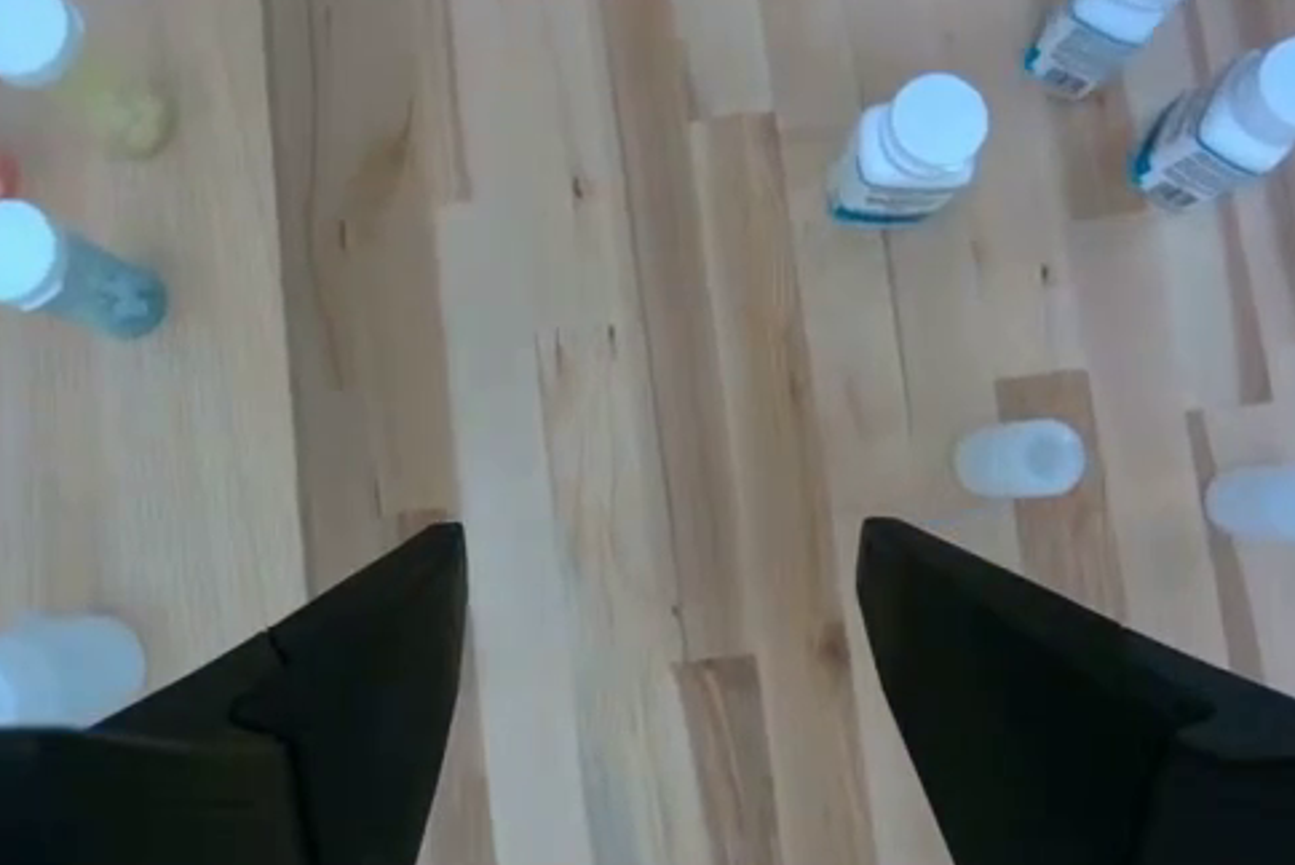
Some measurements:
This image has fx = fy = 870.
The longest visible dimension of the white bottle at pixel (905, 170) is 3.3 in.
